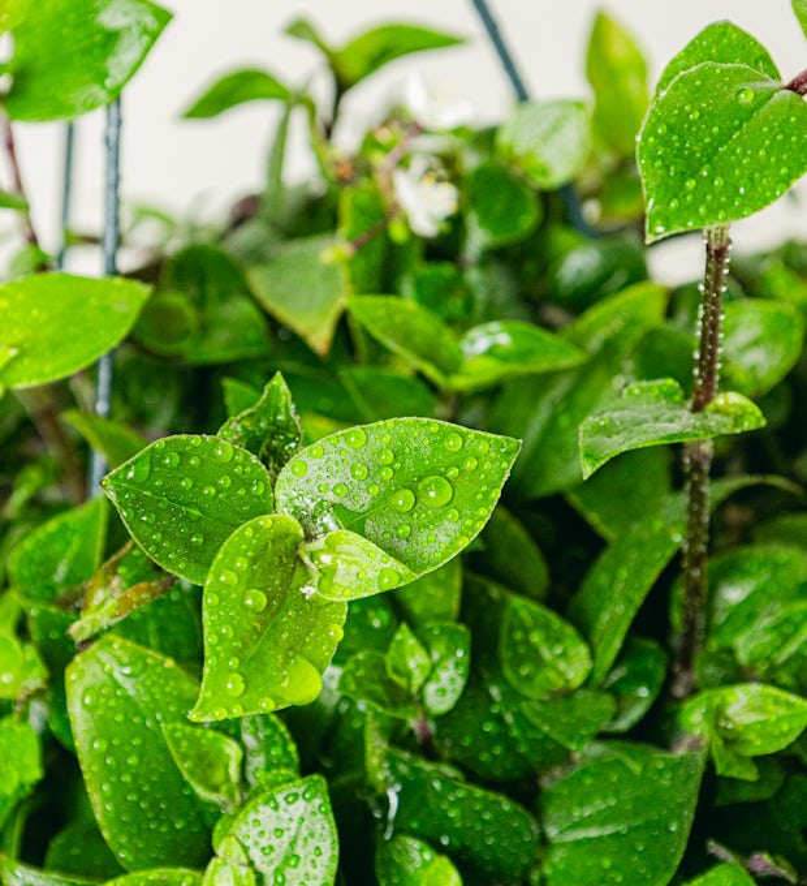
Q: Compare the thin metal rod at x=109, y=271 with the green leaf at x=400, y=486: which one is closer to the camera?
A: The green leaf is nearer the lens.
Q: How much is the distance from the thin metal rod at x=109, y=271 to the green leaf at x=400, y=486? Answer in cm.
A: It comes to 8.5 centimeters.
Q: What's the spatial distance between the spot at pixel x=396, y=671 and the spot at pixel x=756, y=465? Answer in cm.
A: Roughly 11.4 centimeters in a straight line.
